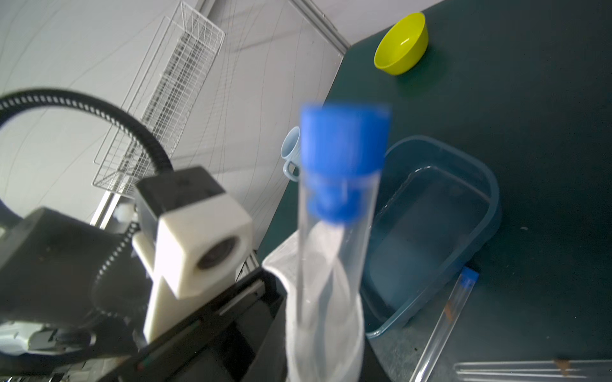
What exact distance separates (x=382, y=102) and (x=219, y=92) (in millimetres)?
438

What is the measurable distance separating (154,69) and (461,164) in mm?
656

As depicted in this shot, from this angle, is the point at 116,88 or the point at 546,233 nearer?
the point at 546,233

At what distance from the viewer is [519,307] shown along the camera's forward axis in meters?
0.212

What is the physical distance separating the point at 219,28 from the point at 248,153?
304mm

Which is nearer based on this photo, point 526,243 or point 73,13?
point 526,243

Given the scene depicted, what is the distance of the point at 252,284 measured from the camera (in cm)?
14.1

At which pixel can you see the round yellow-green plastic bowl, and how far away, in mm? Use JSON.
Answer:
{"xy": [401, 45], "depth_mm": 488}

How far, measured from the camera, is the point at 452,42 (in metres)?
0.402

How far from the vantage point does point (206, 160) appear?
2.003ft

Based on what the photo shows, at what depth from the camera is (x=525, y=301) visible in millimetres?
211

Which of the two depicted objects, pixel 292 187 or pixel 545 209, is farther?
pixel 292 187

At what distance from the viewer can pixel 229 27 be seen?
0.581 metres

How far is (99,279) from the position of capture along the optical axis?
0.129m

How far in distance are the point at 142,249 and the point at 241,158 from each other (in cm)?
57.7

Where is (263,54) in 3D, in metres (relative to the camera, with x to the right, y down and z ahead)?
(-0.143, -0.365, 0.632)

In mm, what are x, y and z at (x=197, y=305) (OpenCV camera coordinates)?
(-64, 62, 120)

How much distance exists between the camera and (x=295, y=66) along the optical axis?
68.0 centimetres
